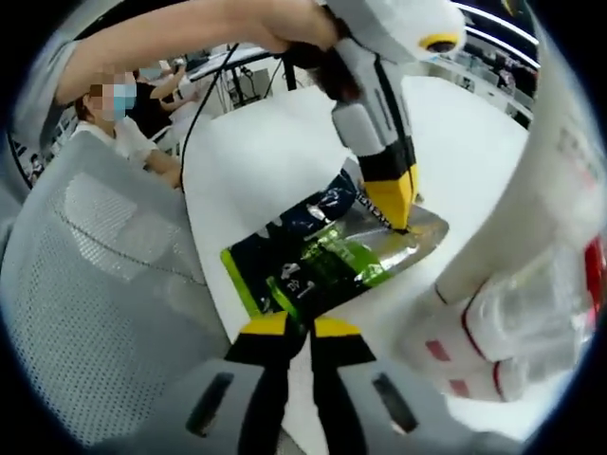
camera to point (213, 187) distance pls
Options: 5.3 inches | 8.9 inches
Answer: 8.9 inches
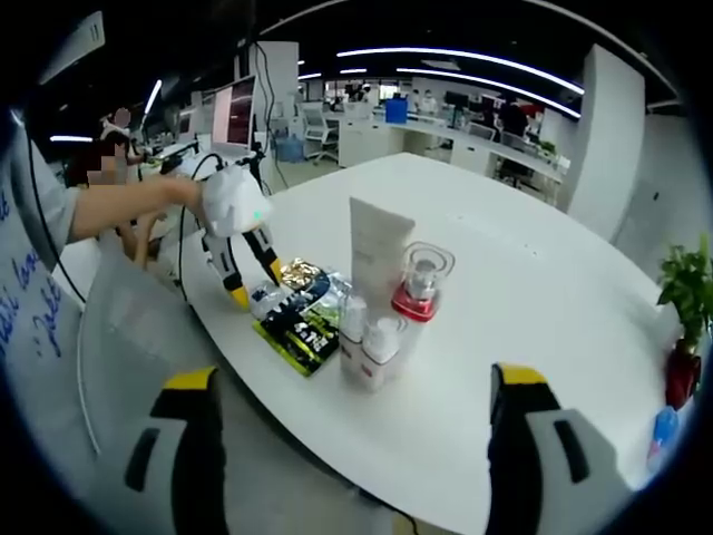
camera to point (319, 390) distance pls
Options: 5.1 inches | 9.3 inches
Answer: 9.3 inches
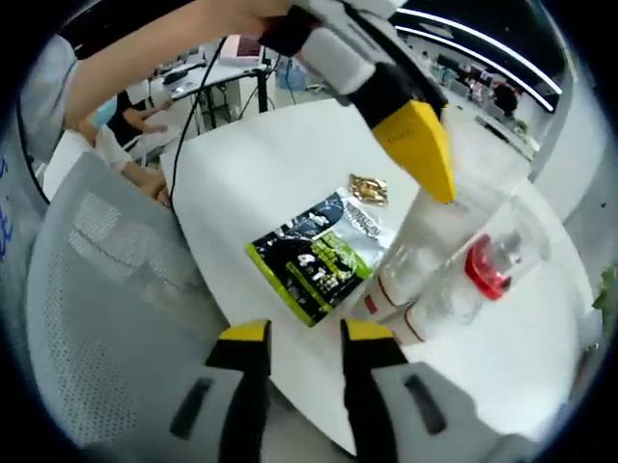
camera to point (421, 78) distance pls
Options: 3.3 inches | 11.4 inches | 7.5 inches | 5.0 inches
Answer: 3.3 inches
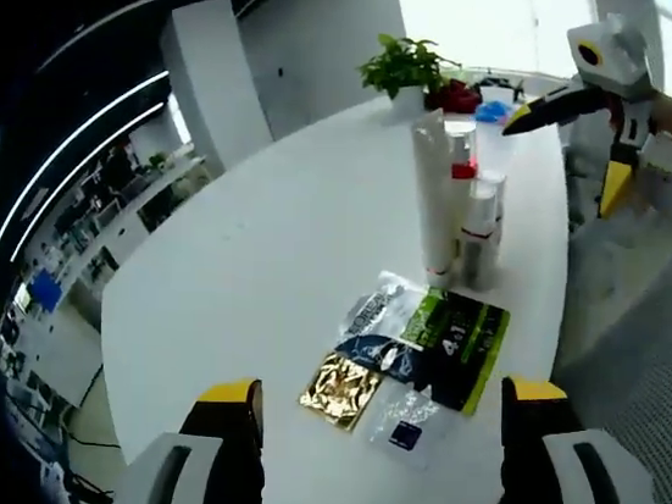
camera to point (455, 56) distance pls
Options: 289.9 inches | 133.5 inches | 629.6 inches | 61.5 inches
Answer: 61.5 inches
